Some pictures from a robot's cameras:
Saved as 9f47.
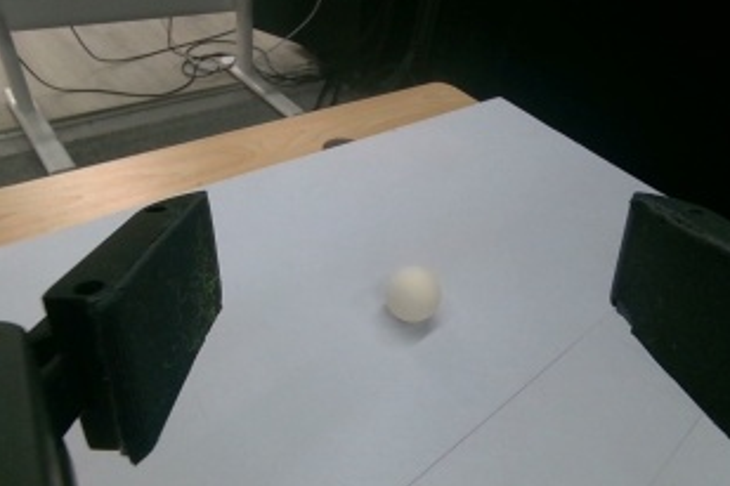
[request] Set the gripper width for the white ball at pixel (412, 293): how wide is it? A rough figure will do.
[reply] about 4 cm
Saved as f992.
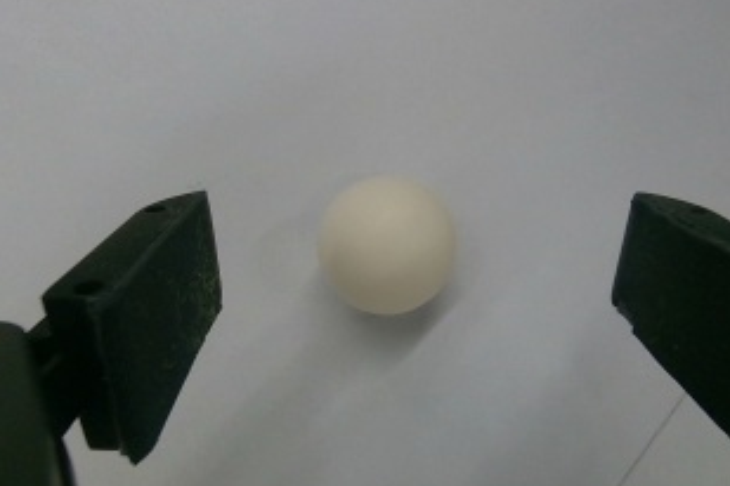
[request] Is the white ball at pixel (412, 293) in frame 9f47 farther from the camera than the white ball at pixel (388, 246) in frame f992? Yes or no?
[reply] yes
